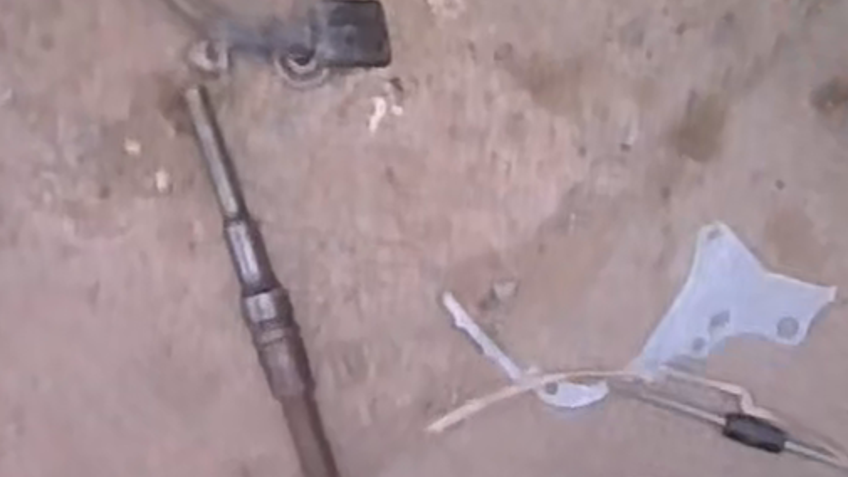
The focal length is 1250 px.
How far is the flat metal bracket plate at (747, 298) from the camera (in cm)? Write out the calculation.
Opposite edges: (723, 225), (648, 373)
Real size ≈ 8.0 cm
Size in the image = √((723 - 648)² + (373 - 225)²) = 166 px
Depth = focal length · real size / size in the image = 1250 · 8.0 / 166 = 60.2 cm
